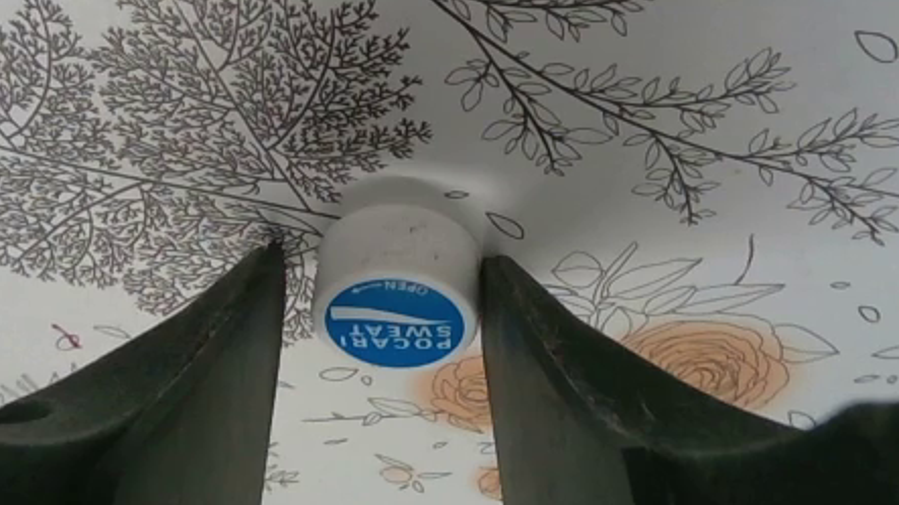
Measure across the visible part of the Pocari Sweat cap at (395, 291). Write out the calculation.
Real size ~ 3.0 cm
Edges: (391, 368), (401, 204)
Size in the image = sqrt((401 - 391)**2 + (368 - 204)**2) = 164 px
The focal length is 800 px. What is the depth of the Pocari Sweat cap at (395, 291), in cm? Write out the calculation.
Distance = focal length * real size / size in the image = 800 * 3.0 / 164 = 14.6 cm
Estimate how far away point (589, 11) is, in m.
0.11
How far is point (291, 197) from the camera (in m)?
0.14
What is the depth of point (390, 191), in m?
0.14
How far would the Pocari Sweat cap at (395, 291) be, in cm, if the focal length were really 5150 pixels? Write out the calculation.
Distance = focal length * real size / size in the image = 5150 * 3.0 / 164 = 94.2 cm
